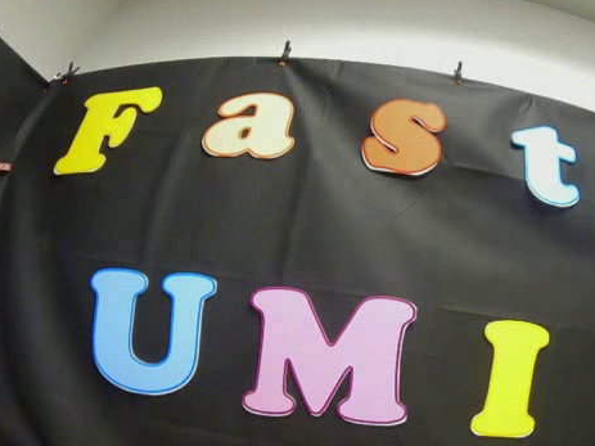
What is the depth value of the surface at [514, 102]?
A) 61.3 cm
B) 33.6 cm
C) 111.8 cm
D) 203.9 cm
C) 111.8 cm
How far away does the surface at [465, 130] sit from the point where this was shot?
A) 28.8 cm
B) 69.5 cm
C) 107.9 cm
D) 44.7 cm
C) 107.9 cm
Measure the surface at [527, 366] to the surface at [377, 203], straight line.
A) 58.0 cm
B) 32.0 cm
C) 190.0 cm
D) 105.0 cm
A) 58.0 cm
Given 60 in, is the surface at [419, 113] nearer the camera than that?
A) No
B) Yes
B) Yes
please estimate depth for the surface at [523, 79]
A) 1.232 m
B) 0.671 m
A) 1.232 m
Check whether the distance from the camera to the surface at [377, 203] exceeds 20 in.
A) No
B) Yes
B) Yes
